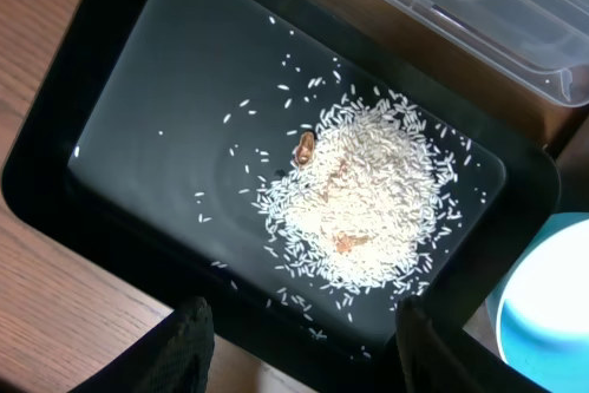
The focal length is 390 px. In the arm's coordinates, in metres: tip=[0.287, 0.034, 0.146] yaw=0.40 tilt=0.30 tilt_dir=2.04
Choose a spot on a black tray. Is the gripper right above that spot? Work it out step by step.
Black tray: at (118, 210)
Where the gripper would land: (304, 197)
Offset right in the image ≈ -0.125 m
Offset up in the image ≈ -0.012 m
Image right, in the arm's axes = (cos(yaw), sin(yaw)) = (cos(0.40), sin(0.40)) = (0.921, 0.389)
Image up, in the arm's axes = (-sin(yaw), cos(yaw)) = (-0.389, 0.921)
Move = offset right × image right + offset up × image up = -0.125 × (0.921, 0.389) + (-0.012) × (-0.389, 0.921) = (-0.110, -0.060) m
Target = tip + move = (0.287, 0.034) + (-0.110, -0.060) = (0.177, -0.026) m
Distance to move = √((-0.110)² + (-0.060)²) = 0.125 m
Lined up (within 0.02 m)? 0.125 ≥ 0.02, so no
